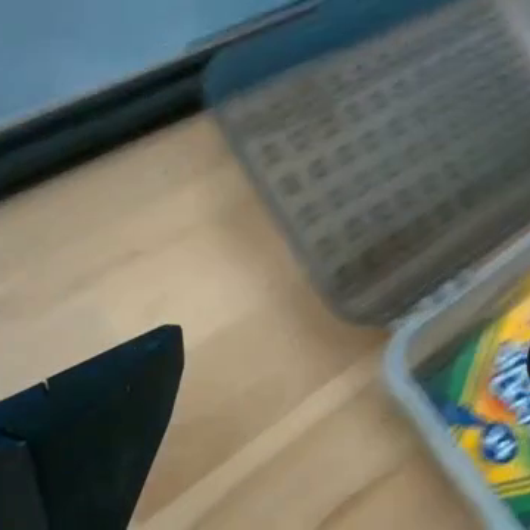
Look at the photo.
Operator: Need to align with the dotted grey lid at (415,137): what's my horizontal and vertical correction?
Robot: 4.4 cm to the right and 3.5 cm up.
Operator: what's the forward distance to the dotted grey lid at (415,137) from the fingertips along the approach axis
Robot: Approximately 16.7 cm.
